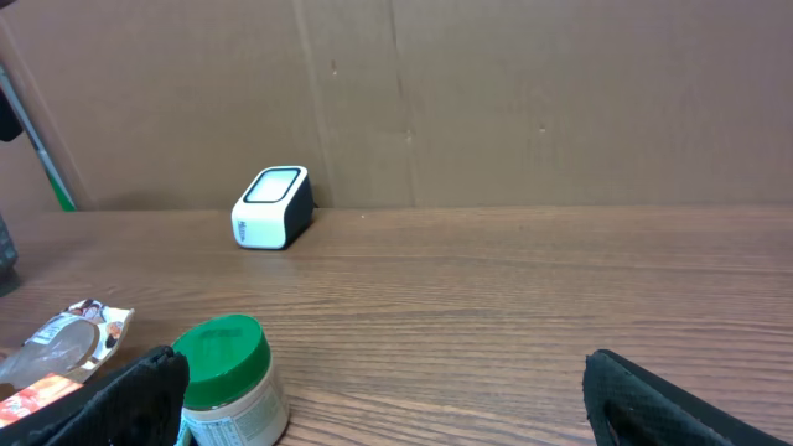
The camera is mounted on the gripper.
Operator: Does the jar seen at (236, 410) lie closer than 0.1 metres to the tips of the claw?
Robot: No.
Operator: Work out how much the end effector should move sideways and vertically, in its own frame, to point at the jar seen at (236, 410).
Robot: 0.103 metres to the left, 0.149 metres down.
